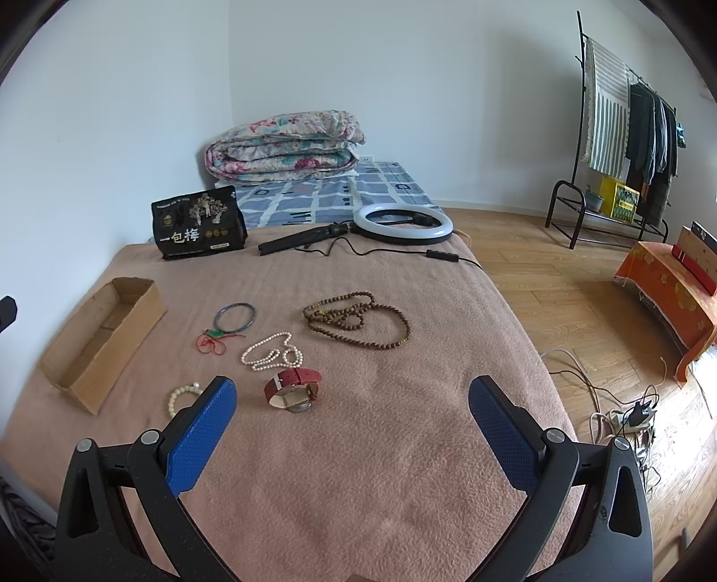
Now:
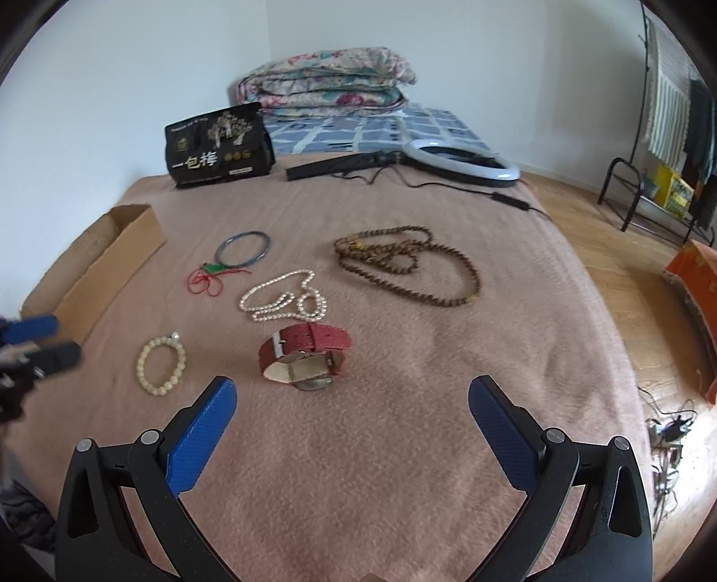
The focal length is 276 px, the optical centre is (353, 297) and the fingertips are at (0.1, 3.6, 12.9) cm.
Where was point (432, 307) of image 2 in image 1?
[374, 351]
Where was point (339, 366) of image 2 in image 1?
[315, 394]
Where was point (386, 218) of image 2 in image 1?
[340, 286]
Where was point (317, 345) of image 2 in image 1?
[301, 380]
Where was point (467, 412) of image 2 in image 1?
[401, 414]
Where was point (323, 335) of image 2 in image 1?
[304, 374]
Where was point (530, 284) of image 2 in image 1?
[451, 324]
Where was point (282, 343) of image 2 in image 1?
[281, 380]
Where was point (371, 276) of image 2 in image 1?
[331, 334]
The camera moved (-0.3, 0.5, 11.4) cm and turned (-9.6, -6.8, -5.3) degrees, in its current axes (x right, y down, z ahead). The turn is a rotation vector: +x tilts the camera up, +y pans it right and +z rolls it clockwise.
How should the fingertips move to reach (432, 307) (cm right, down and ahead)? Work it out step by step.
In image 1: (374, 351)
Lens distortion: small
Without the rotation = (374, 351) rotated by (9.6, 6.8, 5.3) degrees = (404, 308)
Shift in x = 404 − 432 = -28 px
Pixels from centre = 404 − 353 = 51 px
Depth = (focal length × move right − pixels from centre × move ahead) ÷ shift = (276 × (-0.3) − 51 × 11.4) ÷ (-28) = (-82.8 − 581.4) ÷ (-28) = -664.2 ÷ (-28) = 23.7 cm
Right of the camera ≈ 7.0 cm
Down from the camera ≈ 0.9 cm
Offset = (right, down, depth) − fingertips = (7.0, 0.9, 23.7) − (0.1, 3.6, 12.9) = (6.9, -2.7, 10.8) cm
If I closed now, would that point be between the fingertips? no
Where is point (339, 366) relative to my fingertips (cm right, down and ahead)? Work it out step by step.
In image 1: (315, 394)
Lens distortion: too large to triangulate
Depth ≈ 18.6 cm
Right of the camera = (x − centre x) × depth ÷ focal length = (339 − 353) × 18.6 ÷ 276 = -0.9 cm
Down from the camera = (y − centre y) × depth ÷ focal length = (366 − 297) × 18.6 ÷ 276 = 4.7 cm
Offset = (right, down, depth) − fingertips = (-0.9, 4.7, 18.6) − (0.1, 3.6, 12.9) = (-1.0, 1.1, 5.7) cm
If I closed now, would that point be between the fingertips? no
